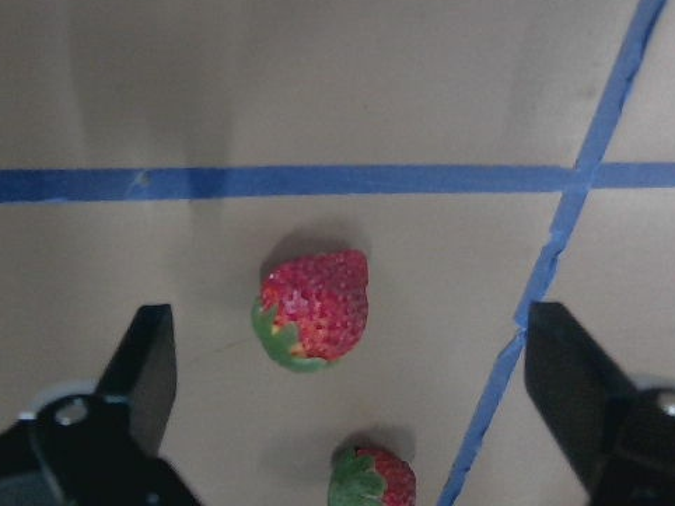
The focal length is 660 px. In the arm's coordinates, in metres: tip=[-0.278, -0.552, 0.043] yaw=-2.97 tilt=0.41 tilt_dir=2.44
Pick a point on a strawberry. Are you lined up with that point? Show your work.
Strawberry: pixel (311, 306)
Going straight down, the gripper lands at: (320, 264)
Error right in the image ≈ -0.005 m
Error up in the image ≈ -0.007 m
Image right, in the arm's axes = (cos(yaw), sin(yaw)) = (cos(-2.97), sin(-2.97)) = (-0.985, -0.171)
Image up, in the arm's axes = (-sin(yaw), cos(yaw)) = (0.171, -0.985)
Move = error right · image right + error up · image up = -0.005 · (-0.985, -0.171) + (-0.007) · (0.171, -0.985) = (0.004, 0.008) m
Goal = tip + move = (-0.278, -0.552) + (0.004, 0.008) = (-0.274, -0.544) m
Length of the move = √(0.004² + 0.008²) = 0.009 m
Lined up (within 0.02 m)? 0.009 < 0.02, so yes
